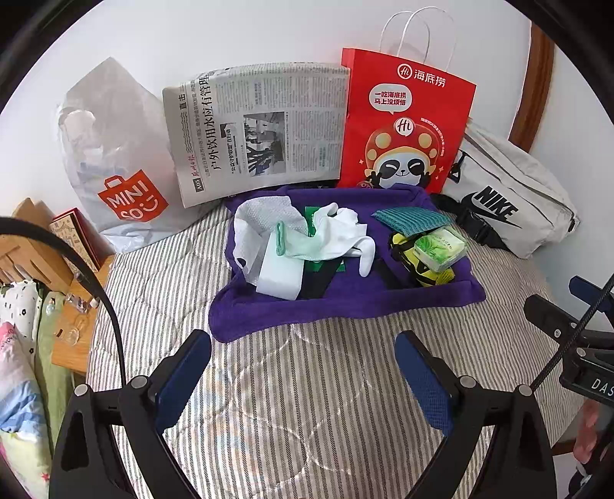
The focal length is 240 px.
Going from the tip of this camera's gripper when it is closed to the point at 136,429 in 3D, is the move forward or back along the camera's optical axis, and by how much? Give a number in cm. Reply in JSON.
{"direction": "back", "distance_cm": 8.7}

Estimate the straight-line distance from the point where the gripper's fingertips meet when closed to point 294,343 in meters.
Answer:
0.150

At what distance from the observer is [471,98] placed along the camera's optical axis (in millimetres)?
249

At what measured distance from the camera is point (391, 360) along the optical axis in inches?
10.02

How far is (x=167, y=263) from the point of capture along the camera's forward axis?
338 millimetres

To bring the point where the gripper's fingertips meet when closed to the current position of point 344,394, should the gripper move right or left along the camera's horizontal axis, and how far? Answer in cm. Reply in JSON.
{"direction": "right", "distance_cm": 4.6}

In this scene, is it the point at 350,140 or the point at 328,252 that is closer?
the point at 328,252

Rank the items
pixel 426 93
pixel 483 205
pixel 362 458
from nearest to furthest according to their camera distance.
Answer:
pixel 362 458 < pixel 426 93 < pixel 483 205

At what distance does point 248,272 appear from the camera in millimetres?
282

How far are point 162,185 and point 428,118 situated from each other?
0.433 m

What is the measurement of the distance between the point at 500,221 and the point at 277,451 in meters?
0.532

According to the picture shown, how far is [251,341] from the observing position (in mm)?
270

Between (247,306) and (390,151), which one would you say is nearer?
(247,306)

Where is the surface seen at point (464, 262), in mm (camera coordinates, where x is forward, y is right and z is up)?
(295, 243, 6)

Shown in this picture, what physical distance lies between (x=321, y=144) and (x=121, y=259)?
0.411m

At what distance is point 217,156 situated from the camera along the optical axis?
0.311 meters

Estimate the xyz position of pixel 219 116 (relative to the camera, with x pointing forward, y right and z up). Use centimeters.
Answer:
(27.7, -12.3, 22.0)

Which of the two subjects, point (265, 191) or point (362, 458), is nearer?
point (362, 458)

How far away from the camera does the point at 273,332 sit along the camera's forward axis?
0.277 metres

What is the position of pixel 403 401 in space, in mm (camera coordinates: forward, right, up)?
(221, 116, -156)

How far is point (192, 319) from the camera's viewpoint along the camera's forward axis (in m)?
0.283

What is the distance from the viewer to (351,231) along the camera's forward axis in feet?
1.078

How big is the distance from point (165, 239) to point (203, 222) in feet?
0.257

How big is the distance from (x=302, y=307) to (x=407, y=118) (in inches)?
13.38

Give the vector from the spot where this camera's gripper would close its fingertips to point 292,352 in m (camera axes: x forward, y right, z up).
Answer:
(0.133, -0.013, -0.065)

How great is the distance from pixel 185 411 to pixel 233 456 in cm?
7.6

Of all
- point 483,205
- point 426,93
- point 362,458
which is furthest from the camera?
point 483,205
